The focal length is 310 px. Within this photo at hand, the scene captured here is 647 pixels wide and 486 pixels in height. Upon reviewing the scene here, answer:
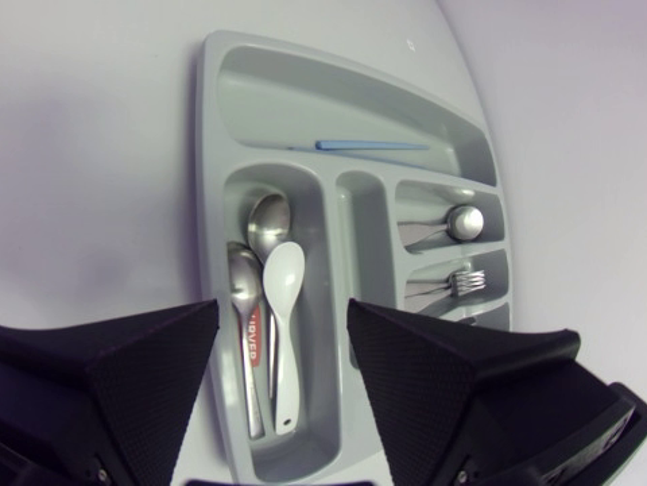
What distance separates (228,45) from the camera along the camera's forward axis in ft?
0.488

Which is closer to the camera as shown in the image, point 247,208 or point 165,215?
point 165,215

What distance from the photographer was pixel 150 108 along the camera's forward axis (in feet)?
0.484

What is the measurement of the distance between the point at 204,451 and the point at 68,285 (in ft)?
0.413

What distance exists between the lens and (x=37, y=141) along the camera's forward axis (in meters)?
0.103

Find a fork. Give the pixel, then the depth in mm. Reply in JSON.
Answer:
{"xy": [458, 281], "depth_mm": 329}

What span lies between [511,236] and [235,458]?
0.606 metres

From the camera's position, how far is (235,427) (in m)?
0.132

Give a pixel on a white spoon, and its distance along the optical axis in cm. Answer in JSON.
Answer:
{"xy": [282, 317], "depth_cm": 18.1}

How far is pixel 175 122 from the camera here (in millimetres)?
158

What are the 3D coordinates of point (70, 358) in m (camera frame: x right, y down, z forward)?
(-0.046, 0.023, 0.040)

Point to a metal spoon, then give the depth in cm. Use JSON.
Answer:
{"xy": [449, 222], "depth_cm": 33.7}

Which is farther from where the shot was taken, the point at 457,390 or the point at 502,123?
the point at 502,123

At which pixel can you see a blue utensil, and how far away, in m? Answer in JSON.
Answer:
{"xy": [360, 143], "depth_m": 0.254}

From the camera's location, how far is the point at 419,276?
0.935 feet

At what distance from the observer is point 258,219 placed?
17.2 centimetres

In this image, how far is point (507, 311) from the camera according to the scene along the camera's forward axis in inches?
13.14

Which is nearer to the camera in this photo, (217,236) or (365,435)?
(217,236)

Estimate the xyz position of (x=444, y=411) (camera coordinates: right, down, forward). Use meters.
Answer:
(0.027, 0.036, 0.056)

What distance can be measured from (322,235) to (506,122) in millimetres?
570

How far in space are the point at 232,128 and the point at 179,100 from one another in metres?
0.039
